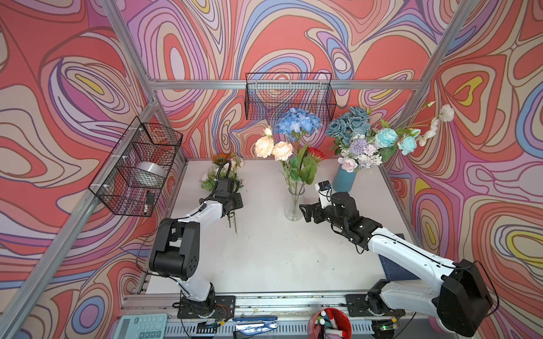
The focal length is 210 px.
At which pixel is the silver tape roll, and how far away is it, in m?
(152, 173), 0.706 m
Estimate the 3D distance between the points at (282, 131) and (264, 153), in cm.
9.9
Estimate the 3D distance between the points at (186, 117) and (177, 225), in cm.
72.6
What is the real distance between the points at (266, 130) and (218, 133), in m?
0.536
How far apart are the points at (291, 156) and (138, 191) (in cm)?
57.7
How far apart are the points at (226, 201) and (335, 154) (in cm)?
51.5
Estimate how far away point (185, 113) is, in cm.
104.3
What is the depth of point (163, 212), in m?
1.052
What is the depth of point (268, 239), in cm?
92.3
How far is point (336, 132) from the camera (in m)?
0.835
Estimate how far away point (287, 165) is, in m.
0.779
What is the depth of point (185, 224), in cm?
49.9
